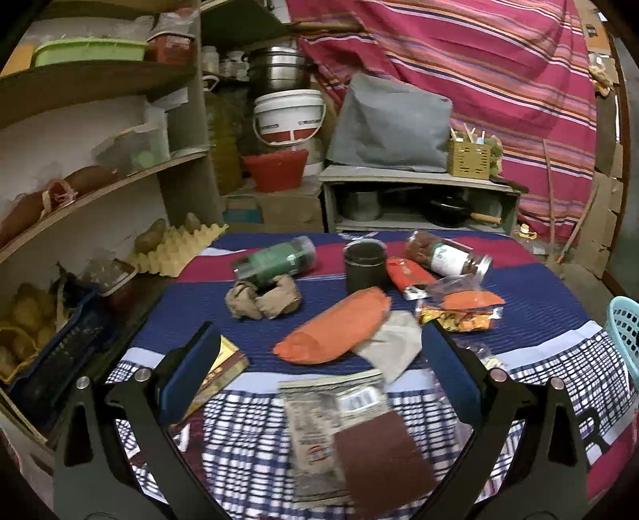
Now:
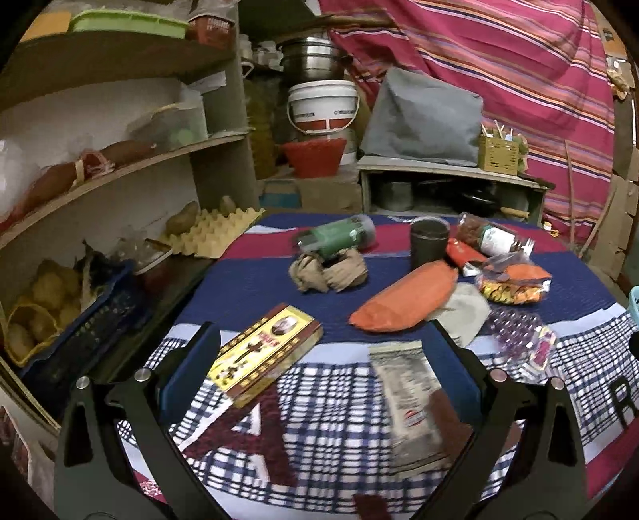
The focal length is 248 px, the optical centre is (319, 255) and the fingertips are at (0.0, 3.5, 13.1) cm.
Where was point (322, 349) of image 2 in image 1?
[246, 377]
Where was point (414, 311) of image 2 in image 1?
[339, 343]
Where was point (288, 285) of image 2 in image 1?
[226, 312]
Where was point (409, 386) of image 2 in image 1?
[318, 422]
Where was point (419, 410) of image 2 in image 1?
[326, 446]
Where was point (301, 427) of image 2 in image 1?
[218, 449]
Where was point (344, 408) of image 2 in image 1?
[256, 436]
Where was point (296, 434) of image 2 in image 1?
[213, 454]
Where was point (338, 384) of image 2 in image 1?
[255, 413]
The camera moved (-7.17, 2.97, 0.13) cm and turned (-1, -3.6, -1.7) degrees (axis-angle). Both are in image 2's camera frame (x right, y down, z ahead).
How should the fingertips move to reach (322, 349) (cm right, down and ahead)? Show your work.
In image 1: (246, 377)
Lens distortion: too large to triangulate
Depth ≈ 24.7 cm
Right of the camera ≈ 0.3 cm
Down from the camera ≈ 9.8 cm
From the fingertips = (right, down, depth) - fingertips = (0.3, 9.8, 24.7) - (0.0, 3.5, 13.1) = (0.3, 6.3, 11.6) cm
Is that point where the fingertips would close? no
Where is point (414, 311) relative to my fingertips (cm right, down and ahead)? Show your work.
In image 1: (339, 343)
Lens distortion: too large to triangulate
Depth ≈ 25.3 cm
Right of the camera ≈ 10.4 cm
Down from the camera ≈ 6.2 cm
From the fingertips = (right, down, depth) - fingertips = (10.4, 6.2, 25.3) - (0.0, 3.5, 13.1) = (10.4, 2.7, 12.2) cm
Is that point where the fingertips would close? no
